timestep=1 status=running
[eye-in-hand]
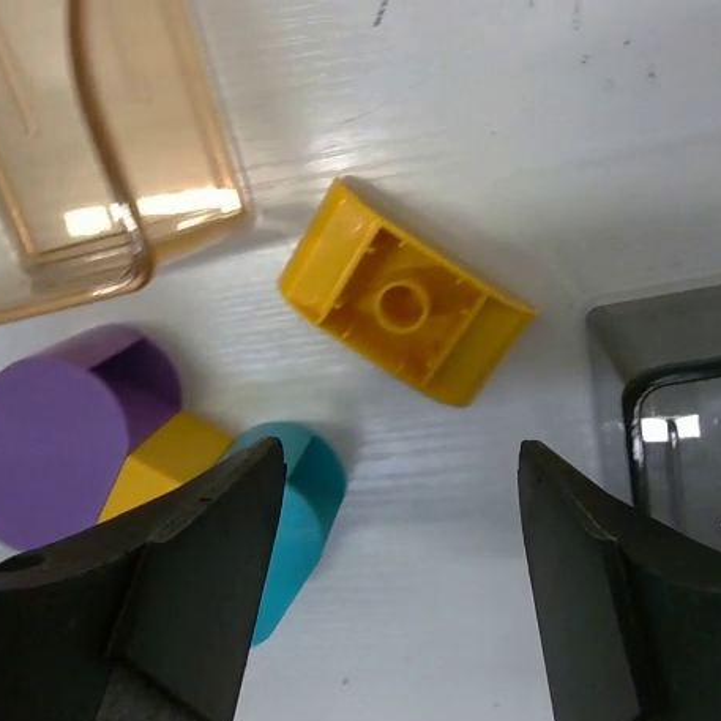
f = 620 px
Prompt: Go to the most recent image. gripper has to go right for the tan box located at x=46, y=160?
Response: No.

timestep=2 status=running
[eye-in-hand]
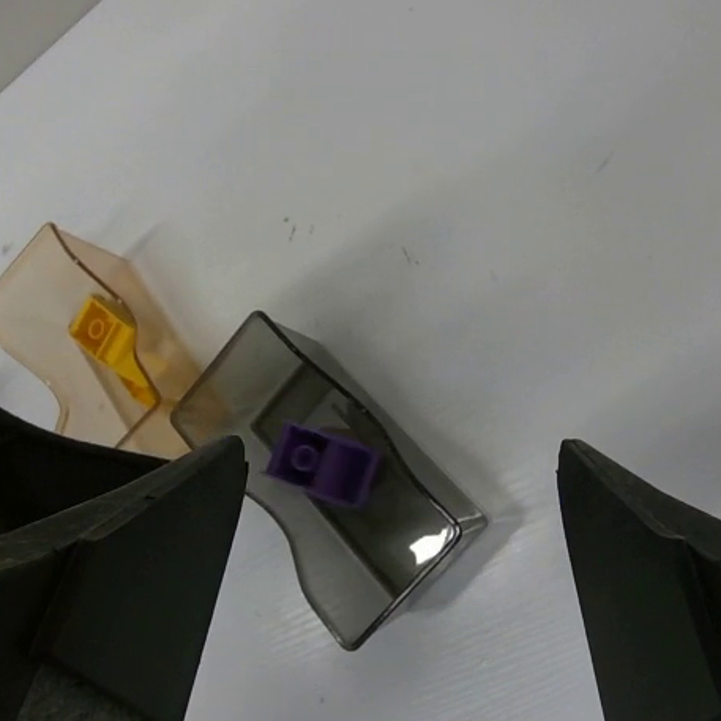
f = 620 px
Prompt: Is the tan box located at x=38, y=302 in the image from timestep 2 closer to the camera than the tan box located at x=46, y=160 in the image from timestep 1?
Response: No.

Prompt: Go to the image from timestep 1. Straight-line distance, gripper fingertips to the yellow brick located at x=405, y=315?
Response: 0.034 m.

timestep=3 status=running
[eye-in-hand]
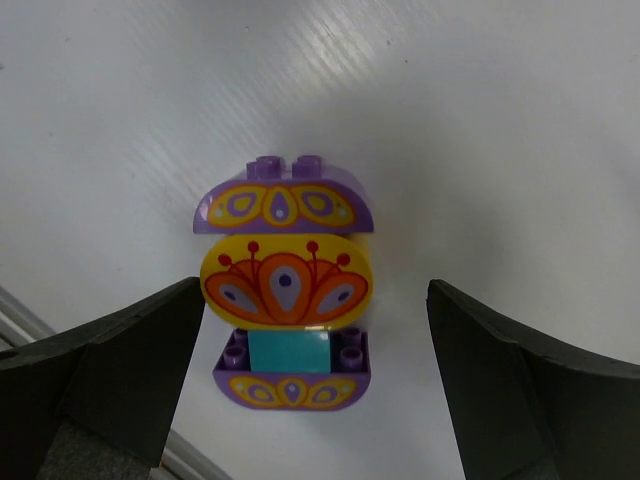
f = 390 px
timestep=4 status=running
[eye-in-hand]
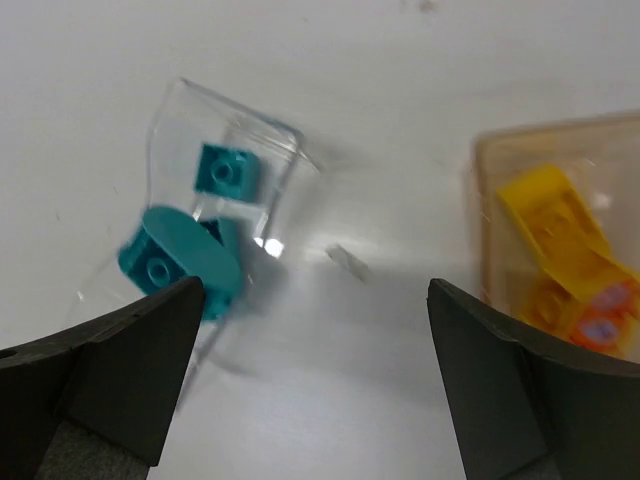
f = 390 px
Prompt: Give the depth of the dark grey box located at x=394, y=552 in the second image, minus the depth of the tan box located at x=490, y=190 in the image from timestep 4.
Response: 0.112 m.

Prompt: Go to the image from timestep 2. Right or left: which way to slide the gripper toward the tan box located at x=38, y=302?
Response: Left.

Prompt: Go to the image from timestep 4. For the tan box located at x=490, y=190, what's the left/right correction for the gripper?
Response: 0.101 m to the right.

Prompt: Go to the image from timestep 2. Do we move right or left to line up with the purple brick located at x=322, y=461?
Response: Left.

